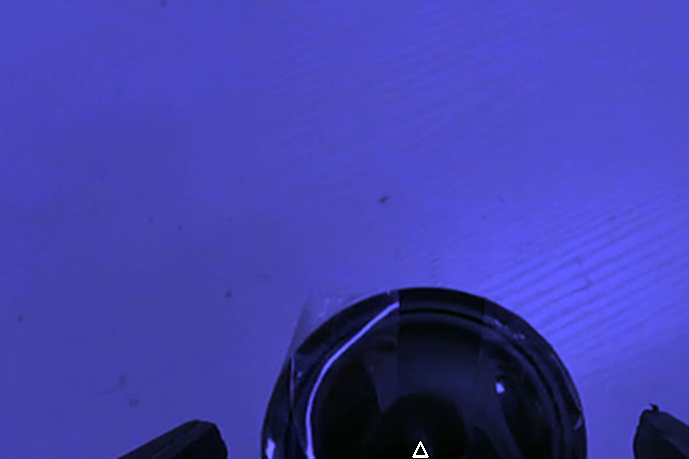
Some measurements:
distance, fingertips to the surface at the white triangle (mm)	38
